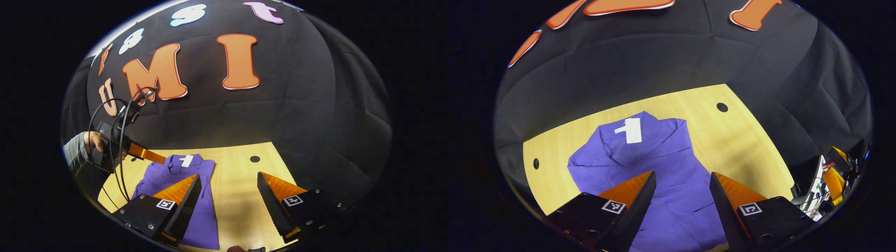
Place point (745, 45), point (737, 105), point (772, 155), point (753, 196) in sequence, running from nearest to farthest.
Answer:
point (753, 196), point (745, 45), point (772, 155), point (737, 105)

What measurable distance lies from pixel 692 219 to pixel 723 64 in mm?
638

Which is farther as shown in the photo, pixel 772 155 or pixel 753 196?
pixel 772 155

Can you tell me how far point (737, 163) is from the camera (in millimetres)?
406

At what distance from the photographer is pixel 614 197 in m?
0.084

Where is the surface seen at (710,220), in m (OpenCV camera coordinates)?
(0.107, 0.326, 0.272)

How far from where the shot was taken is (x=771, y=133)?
0.779m

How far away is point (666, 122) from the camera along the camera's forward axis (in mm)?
461

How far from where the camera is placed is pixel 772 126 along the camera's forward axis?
0.709 m

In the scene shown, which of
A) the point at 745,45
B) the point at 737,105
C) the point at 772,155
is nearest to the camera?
the point at 745,45

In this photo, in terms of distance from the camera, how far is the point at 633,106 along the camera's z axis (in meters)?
0.495

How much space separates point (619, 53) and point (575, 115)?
12.94 inches

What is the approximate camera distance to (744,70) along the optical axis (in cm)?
52.4

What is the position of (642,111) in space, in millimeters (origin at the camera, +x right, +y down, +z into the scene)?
(-120, -66, 489)

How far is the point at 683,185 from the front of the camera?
0.339 m

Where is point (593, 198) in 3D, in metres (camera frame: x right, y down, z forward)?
(-0.064, 0.063, 0.069)

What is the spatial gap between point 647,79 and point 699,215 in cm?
51.7

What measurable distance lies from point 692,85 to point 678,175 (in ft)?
1.445

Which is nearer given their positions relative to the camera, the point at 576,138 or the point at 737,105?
the point at 576,138

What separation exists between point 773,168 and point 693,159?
15.89 inches

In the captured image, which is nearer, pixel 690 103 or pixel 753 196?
pixel 753 196

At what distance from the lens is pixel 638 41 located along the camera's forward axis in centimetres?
22.5

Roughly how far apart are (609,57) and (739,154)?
0.550 meters
